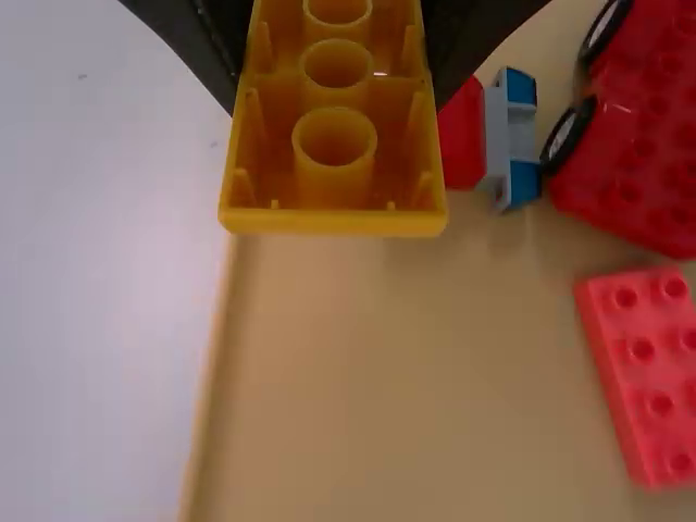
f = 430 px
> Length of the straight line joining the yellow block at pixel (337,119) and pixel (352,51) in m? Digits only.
0.015
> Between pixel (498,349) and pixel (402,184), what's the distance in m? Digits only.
0.094
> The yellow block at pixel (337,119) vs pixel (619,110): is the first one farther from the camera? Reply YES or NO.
NO.
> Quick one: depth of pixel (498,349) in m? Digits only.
0.149
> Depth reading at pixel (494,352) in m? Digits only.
0.149
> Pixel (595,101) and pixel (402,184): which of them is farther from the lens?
pixel (595,101)
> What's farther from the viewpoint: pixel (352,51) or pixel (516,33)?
pixel (516,33)
